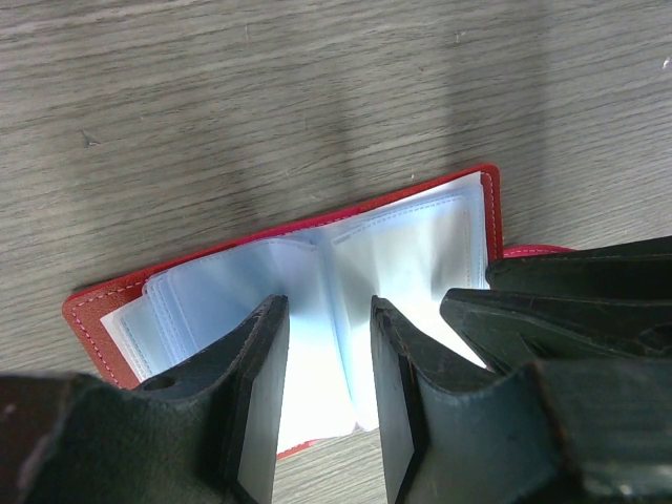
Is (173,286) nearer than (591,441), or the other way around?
(591,441)

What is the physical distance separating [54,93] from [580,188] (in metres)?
0.192

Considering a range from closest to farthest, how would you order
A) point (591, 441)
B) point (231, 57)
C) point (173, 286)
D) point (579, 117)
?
point (591, 441) → point (231, 57) → point (173, 286) → point (579, 117)

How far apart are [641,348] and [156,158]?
13.4 cm

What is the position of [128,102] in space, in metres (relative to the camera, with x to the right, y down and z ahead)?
(-0.059, -0.043, 0.115)

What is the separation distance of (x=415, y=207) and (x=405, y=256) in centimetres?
1.9

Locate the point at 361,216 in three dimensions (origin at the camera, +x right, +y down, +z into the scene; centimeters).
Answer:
(0.9, -1.3, 14.8)

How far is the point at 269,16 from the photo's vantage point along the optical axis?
0.116 meters

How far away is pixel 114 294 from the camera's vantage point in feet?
0.440

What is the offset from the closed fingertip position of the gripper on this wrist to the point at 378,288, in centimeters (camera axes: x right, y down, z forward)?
(1.9, -0.5, 1.1)

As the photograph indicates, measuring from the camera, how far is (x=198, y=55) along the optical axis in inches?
4.52

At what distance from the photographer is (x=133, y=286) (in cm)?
13.5

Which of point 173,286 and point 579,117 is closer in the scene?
point 173,286

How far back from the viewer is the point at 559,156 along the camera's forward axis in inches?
6.49

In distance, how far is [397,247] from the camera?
15.6 centimetres

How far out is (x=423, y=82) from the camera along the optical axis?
13.7 centimetres

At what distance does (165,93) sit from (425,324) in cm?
12.9

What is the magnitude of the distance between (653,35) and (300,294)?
165 mm

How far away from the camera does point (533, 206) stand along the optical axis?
0.563 feet

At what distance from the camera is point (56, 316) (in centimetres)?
13.3

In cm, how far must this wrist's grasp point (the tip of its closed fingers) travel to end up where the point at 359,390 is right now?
5.3

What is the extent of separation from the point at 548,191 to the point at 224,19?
138 mm

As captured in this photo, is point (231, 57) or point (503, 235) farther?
point (503, 235)

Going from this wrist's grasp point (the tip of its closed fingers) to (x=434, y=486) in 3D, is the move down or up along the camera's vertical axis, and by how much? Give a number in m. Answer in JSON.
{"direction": "down", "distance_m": 0.019}

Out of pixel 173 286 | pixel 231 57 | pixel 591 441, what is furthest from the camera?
pixel 173 286

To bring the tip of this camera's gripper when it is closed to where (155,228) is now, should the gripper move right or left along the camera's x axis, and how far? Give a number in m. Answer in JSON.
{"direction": "left", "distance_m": 0.054}

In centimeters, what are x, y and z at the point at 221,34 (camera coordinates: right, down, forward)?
(-3.2, -6.2, 11.4)
